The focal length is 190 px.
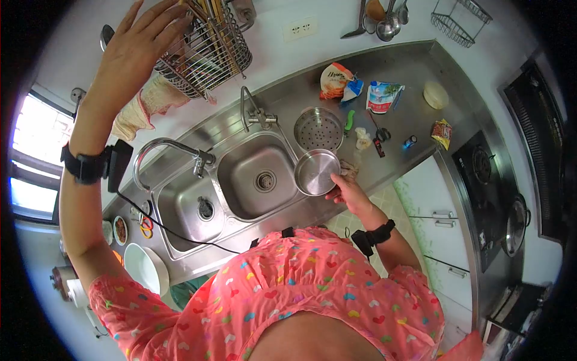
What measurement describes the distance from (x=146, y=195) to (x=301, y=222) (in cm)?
85.6

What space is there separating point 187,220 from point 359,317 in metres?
0.944

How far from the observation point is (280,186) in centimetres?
84.7

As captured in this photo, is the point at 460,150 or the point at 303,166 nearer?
the point at 303,166

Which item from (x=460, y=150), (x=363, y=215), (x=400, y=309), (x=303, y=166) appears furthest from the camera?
(x=460, y=150)

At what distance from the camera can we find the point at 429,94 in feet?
2.063

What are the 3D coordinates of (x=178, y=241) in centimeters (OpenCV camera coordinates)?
(-52.9, 28.9, 69.7)

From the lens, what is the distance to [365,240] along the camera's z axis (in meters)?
0.398

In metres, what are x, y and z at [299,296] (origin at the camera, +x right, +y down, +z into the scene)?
(0.008, 0.148, 0.199)

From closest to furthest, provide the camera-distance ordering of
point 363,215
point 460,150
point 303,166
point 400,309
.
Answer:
point 400,309 < point 363,215 < point 303,166 < point 460,150

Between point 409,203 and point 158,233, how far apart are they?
1512mm

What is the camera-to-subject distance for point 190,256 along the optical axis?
66.3 centimetres

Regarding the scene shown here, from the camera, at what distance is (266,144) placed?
2.844ft

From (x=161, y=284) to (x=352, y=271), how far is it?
80.8cm

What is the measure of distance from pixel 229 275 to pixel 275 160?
664 mm

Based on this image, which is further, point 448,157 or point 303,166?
point 448,157

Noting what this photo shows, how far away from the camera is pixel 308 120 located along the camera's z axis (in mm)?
667

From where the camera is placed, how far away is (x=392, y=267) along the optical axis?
346mm

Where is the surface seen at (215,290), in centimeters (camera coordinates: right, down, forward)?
(-12.2, 17.3, 23.1)

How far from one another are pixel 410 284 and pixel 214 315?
0.305m

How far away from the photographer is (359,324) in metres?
0.153

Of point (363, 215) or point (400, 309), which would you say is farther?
point (363, 215)

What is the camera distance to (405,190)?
1099 mm
